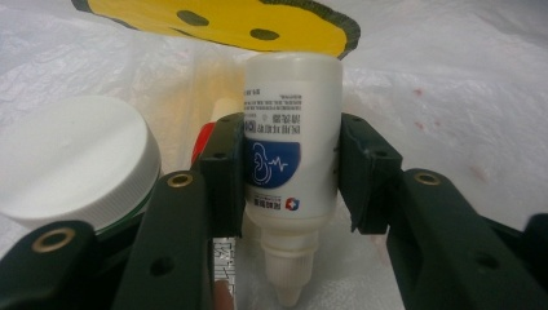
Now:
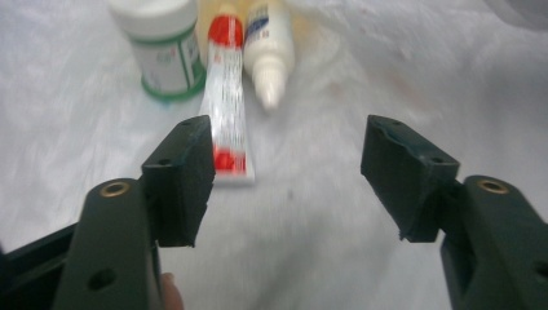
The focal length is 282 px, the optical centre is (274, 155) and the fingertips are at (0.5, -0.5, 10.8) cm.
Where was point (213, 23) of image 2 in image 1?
[204, 135]
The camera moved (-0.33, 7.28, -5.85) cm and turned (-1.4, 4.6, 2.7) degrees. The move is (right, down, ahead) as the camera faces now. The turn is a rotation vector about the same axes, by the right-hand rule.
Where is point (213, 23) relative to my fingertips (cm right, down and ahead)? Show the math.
In image 1: (204, 135)
Lens distortion: small
Corrected for the turn = (204, 135) rotated by (1.4, -4.6, -2.7) degrees = (178, 131)
Shift in y = 131 - 23 = 108 px
Pixels from centre = 131 - 155 = -24 px
Depth = (focal length * move down - pixels from centre * move ahead) / shift = (282 * 7.28 - (-24) * (-5.85)) / 108 = (2052.96 - 140.4) / 108 = 1912.56 / 108 = 17.7 cm
Right of the camera = (x - centre x) * depth / focal length = (213 - 274) * 17.7 / 282 = -3.8 cm
Down from the camera = (y - centre y) * depth / focal length = (23 - 155) * 17.7 / 282 = -8.3 cm
Offset = (right, down, depth) - fingertips = (-3.8, -8.3, 17.7) - (0.5, -0.5, 10.8) = (-4.3, -7.8, 6.9) cm
Between the fingers? no
